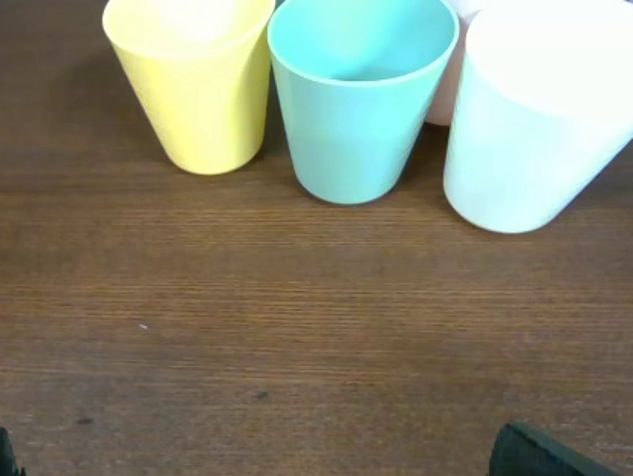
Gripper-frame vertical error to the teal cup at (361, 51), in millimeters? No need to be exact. 65 millimeters up
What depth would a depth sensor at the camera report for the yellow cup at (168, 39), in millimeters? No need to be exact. 257 millimeters
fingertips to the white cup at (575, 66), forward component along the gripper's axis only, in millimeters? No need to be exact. 141 millimeters
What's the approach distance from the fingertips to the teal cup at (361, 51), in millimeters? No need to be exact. 199 millimeters
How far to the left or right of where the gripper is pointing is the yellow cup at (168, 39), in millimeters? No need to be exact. 48 millimeters to the left
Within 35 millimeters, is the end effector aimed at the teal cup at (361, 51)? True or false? false
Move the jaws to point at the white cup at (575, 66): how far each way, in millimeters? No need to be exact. 125 millimeters to the right, 61 millimeters up
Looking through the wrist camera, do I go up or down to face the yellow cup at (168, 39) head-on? up
